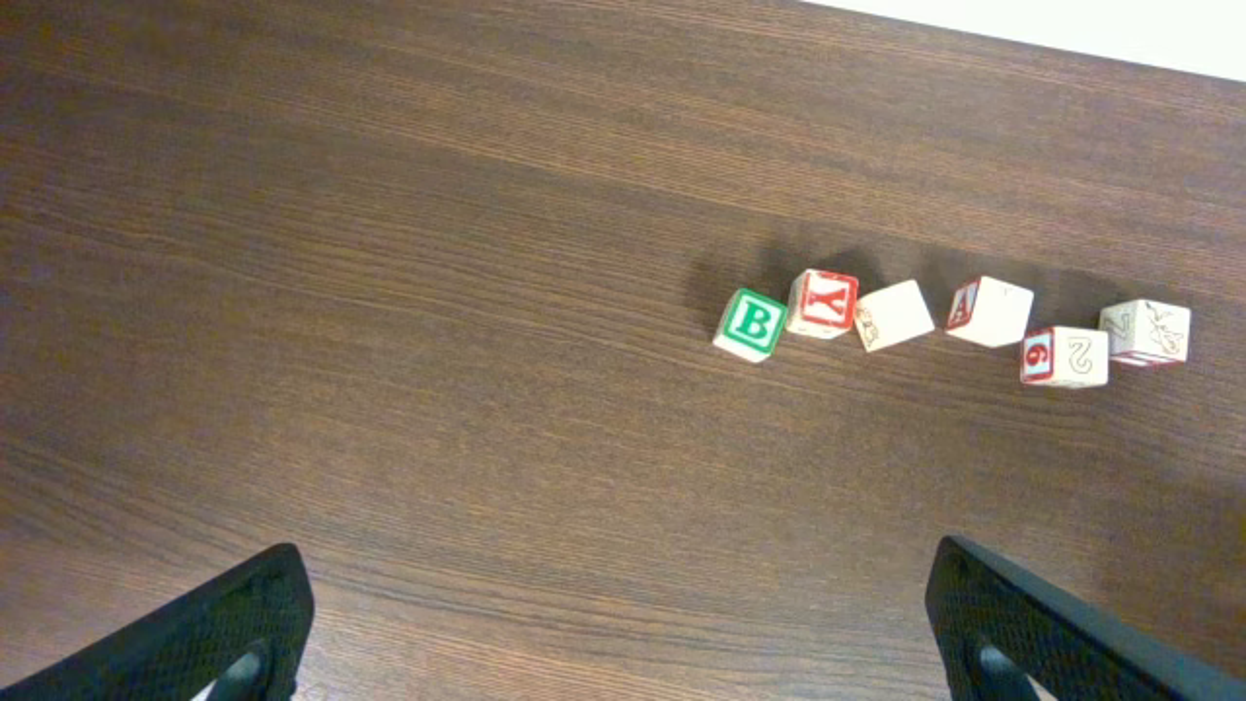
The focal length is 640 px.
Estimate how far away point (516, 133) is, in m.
0.399
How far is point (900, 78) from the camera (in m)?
0.406
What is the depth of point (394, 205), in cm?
39.1
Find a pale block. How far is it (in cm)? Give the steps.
Pixel: (892, 314)
Edge pixels: (857, 328), (924, 304)
Apparent span = sqrt((924 - 857)**2 + (328 - 304)**2) = 71 px
Actual span ~ 3.8 cm
Depth = focal length * actual span / apparent span = 640 * 3.8 / 71 = 34.3 cm
